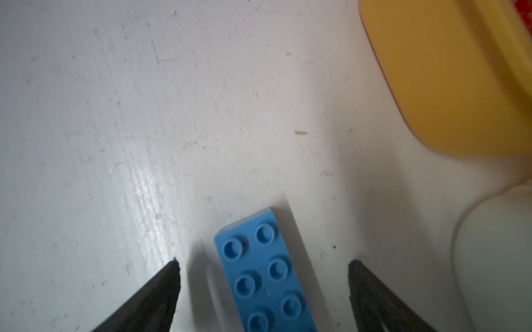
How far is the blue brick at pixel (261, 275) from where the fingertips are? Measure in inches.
0.2 in.
